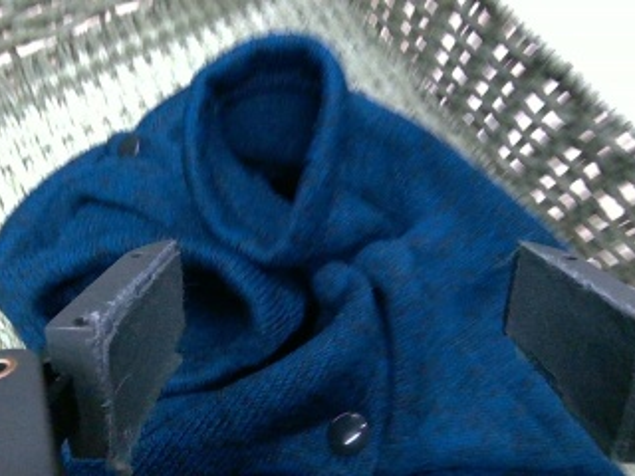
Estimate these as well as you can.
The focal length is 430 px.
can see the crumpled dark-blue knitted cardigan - yes
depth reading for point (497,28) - 6 inches
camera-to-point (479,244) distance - 6 inches
